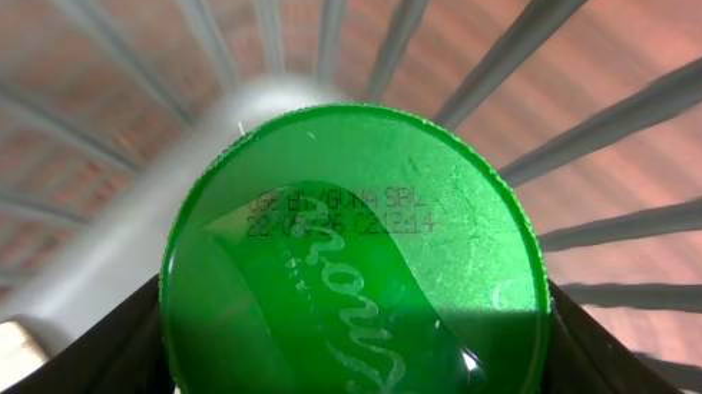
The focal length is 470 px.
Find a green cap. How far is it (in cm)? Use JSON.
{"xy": [354, 280], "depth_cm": 7.2}
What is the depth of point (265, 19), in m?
0.207
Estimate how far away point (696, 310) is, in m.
0.158
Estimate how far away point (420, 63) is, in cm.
18.3
